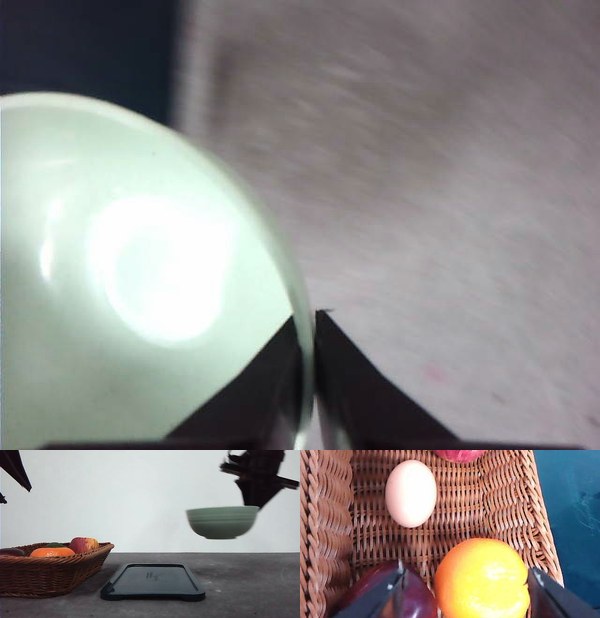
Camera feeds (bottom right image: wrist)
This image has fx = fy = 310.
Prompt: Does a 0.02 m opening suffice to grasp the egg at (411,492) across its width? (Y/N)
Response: N

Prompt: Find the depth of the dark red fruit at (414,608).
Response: approximately 20.3 cm

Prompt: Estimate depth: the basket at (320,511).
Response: approximately 21.2 cm

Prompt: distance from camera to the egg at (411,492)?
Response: approximately 25.0 cm

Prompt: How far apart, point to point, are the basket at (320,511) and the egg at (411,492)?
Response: approximately 6.9 cm

